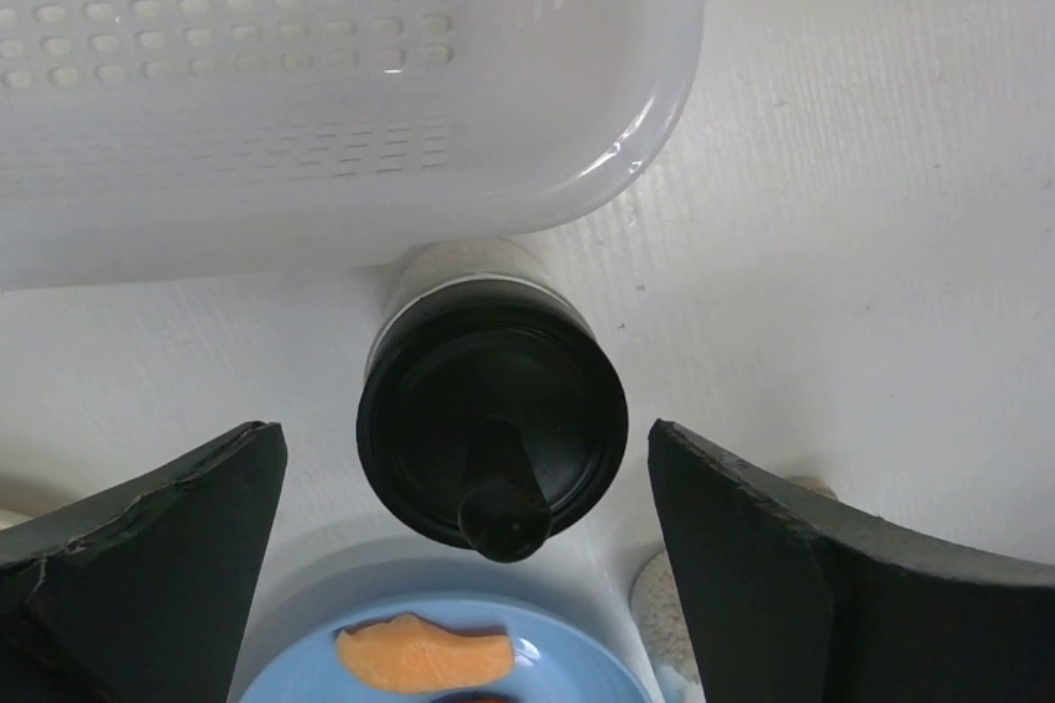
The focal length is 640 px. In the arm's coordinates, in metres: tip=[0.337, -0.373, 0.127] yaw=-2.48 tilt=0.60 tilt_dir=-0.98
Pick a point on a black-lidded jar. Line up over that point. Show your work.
Black-lidded jar: at (494, 423)
Going straight down, the gripper lands at: (463, 437)
Gap right in the image ≈ 0.006 m
Gap up in the image ≈ 0.008 m
Image right, in the arm's axes = (cos(yaw), sin(yaw)) = (cos(-2.48), sin(-2.48)) = (-0.789, -0.614)
Image up, in the arm's axes = (-sin(yaw), cos(yaw)) = (0.614, -0.789)
Move = gap right × image right + gap up × image up = 0.006 × (-0.789, -0.614) + 0.008 × (0.614, -0.789) = (0.000, -0.010) m
Target = tip + move = (0.337, -0.373) + (0.000, -0.010) = (0.337, -0.383) m
Distance to move = √(0.000² + (-0.010)²) = 0.010 m
Lined up before the move (within 0.02 m)? 0.010 < 0.02, so yes
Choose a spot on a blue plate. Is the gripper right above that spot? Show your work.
Blue plate: at (567, 672)
Going straight down, the gripper lands at: (463, 437)
Gap right in the image ≈ 0.051 m
Gap up in the image ≈ -0.160 m
Image right, in the arm's axes = (cos(yaw), sin(yaw)) = (cos(-2.48), sin(-2.48)) = (-0.789, -0.614)
Image up, in the arm's axes = (-sin(yaw), cos(yaw)) = (0.614, -0.789)
Move = gap right × image right + gap up × image up = 0.051 × (-0.789, -0.614) + (-0.160) × (0.614, -0.789) = (-0.138, 0.095) m
Target = tip + move = (0.337, -0.373) + (-0.138, 0.095) = (0.199, -0.278) m
Distance to move = √((-0.138)² + 0.095²) = 0.168 m
Lined up (within 0.02 m)? 0.168 ≥ 0.02, so no
